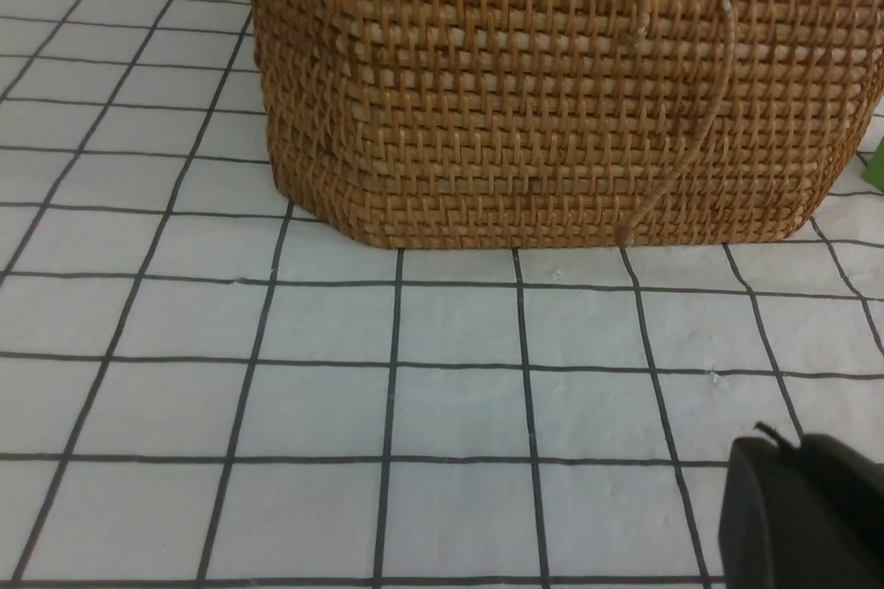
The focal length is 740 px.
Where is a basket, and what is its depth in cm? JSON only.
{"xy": [576, 123], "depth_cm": 26.7}
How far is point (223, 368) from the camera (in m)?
0.250
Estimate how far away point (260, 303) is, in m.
0.272
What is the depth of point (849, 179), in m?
0.369
